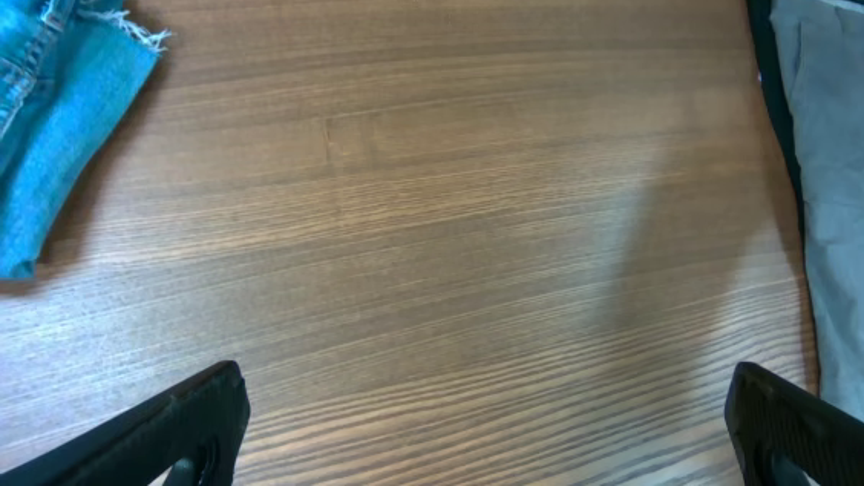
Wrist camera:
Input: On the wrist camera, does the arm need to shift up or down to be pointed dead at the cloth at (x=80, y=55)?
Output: up
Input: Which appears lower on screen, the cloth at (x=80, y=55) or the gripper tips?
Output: the gripper tips
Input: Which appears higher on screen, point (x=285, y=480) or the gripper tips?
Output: the gripper tips
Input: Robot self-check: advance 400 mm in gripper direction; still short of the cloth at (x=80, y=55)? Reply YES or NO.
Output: NO
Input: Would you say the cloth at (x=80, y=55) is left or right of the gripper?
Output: left
